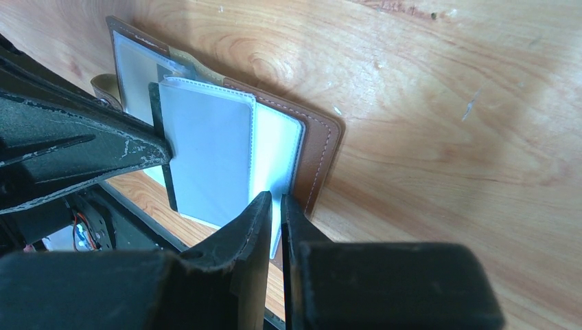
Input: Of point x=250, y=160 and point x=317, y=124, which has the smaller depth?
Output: point x=317, y=124
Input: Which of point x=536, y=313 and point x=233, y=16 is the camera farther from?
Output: point x=233, y=16
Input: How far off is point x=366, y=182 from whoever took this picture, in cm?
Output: 12.3 centimetres
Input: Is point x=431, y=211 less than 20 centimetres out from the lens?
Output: yes
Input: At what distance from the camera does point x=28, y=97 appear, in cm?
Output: 12.0 centimetres
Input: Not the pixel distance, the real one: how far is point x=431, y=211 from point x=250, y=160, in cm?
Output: 8.4 centimetres
